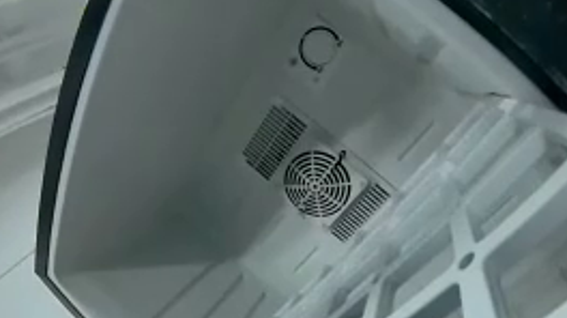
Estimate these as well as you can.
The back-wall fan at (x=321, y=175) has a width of 80mm.
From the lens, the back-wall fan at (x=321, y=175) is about 371mm away.
